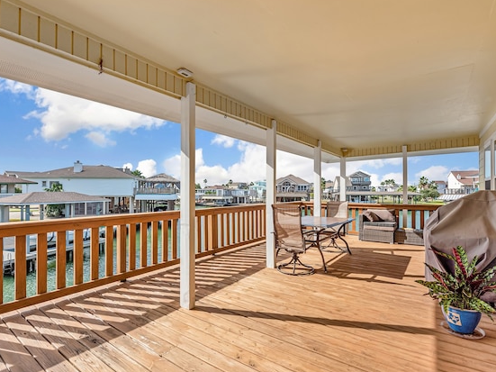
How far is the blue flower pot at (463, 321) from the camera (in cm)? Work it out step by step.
Endpoints: (441, 310), (481, 317)
Physical size ≈ 33.6 cm
Size in pixels = √((481 − 441)² + (317 − 310)²) = 41 px
Focal length ≈ 270 px
Depth = focal length × physical size / size in pixels = 270 × 33.6 / 41 = 221.3 cm
